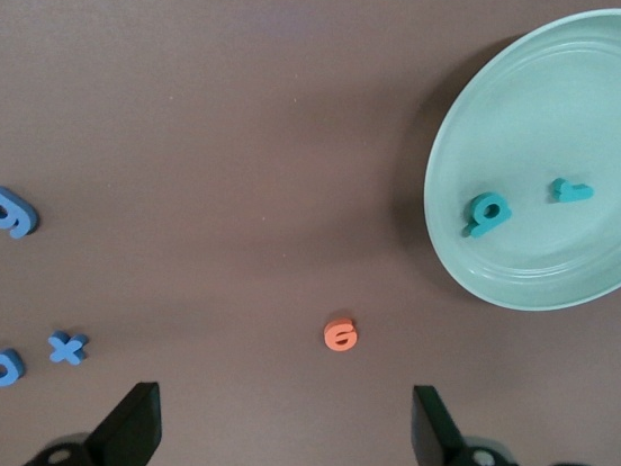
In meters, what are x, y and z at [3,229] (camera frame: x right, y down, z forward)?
(-0.206, -0.003, 0.294)

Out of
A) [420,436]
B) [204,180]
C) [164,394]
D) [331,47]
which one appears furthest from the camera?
[164,394]

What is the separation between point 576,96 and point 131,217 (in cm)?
30.8

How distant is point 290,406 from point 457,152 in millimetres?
254

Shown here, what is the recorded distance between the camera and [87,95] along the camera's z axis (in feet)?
0.886

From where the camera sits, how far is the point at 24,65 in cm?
26.2

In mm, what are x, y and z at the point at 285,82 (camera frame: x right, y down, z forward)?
(-16, -93, 272)

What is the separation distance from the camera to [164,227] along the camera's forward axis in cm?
30.7

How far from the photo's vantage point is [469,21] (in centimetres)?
26.2

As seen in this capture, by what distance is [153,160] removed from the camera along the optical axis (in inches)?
11.34

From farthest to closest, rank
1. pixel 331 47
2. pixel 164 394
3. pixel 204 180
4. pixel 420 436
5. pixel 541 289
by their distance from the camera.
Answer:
pixel 164 394, pixel 541 289, pixel 204 180, pixel 331 47, pixel 420 436

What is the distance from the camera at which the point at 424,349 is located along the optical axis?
36.1cm

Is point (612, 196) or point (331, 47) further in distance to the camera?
point (612, 196)

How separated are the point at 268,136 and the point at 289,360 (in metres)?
0.184

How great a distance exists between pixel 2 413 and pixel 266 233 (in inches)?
11.04

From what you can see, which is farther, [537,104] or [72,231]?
[72,231]

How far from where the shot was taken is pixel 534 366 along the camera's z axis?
373 mm

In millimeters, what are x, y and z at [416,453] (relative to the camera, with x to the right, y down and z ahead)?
(35, 72, 140)

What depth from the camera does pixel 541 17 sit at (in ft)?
0.860

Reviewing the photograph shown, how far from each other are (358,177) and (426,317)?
5.20 inches

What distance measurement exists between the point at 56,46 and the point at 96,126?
4.9 centimetres

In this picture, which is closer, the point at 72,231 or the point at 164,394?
the point at 72,231

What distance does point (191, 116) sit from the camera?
0.911ft
